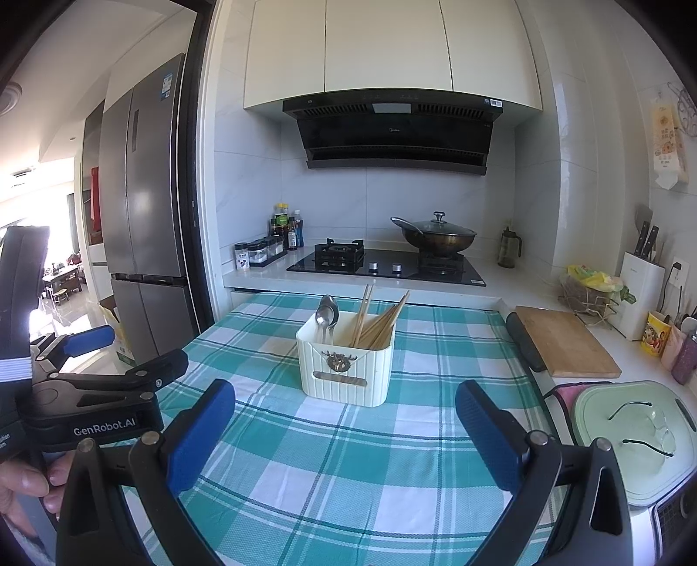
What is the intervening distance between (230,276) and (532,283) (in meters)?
1.236

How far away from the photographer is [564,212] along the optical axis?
67.0cm

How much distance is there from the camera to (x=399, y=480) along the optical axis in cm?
31.2

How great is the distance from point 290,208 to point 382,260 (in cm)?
64.0

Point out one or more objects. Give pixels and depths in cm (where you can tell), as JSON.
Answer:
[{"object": "cream utensil holder", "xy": [346, 370], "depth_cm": 43.2}, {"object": "teal checked tablecloth", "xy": [348, 479], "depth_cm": 31.9}, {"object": "green lid", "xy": [631, 435]}]

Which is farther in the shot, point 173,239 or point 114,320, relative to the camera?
point 114,320

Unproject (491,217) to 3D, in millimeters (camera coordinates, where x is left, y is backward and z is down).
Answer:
(-759, -1182, -432)

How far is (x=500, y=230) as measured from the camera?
1190 millimetres

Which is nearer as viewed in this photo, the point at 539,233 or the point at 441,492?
the point at 441,492

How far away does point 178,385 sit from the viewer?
0.482m

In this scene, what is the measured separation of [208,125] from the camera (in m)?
0.737

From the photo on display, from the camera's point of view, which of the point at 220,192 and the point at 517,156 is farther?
the point at 517,156

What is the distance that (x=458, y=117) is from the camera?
2.833ft

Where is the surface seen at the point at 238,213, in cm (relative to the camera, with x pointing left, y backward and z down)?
(45.7, -105.1, -37.9)

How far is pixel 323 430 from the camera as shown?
408 mm

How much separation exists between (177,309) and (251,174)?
71.5cm

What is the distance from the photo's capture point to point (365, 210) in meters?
1.344

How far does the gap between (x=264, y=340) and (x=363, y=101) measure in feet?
3.056
